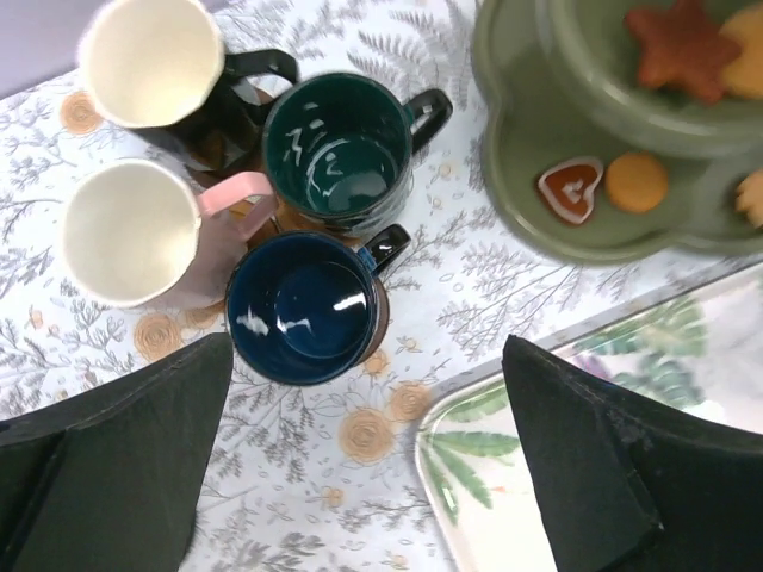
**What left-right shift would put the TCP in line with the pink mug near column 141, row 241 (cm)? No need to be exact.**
14 centimeters to the left.

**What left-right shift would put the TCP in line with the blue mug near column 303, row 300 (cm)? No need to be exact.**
5 centimeters to the left.

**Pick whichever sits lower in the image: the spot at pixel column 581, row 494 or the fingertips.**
The spot at pixel column 581, row 494.

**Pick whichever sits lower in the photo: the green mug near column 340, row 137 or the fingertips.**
The fingertips.

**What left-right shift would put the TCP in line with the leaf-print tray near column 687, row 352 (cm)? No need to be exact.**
22 centimeters to the right.

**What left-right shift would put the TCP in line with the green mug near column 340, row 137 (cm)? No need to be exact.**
2 centimeters to the left.

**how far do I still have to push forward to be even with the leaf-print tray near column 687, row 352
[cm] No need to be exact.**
About 9 centimeters.

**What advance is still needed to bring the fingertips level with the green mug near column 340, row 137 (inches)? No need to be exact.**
About 9 inches.

